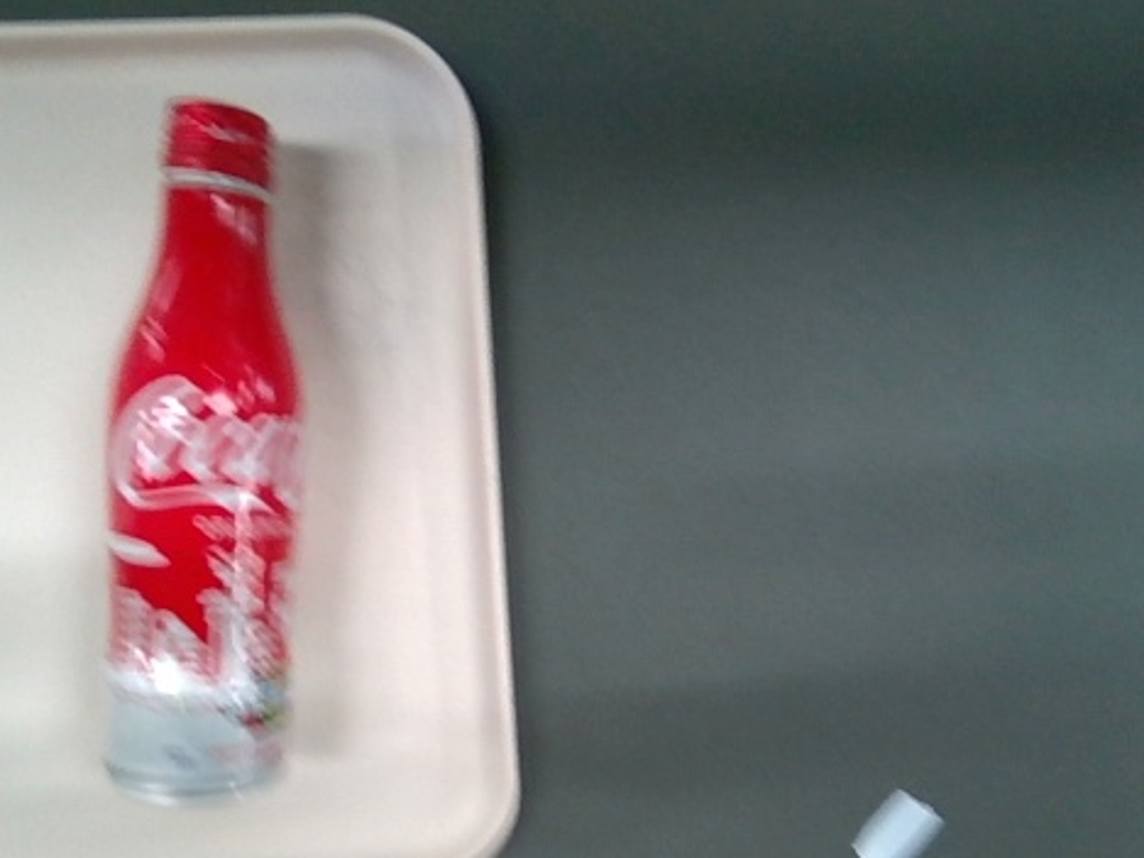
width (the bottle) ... 0.050 metres
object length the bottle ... 0.190 metres
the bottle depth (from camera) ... 0.249 metres
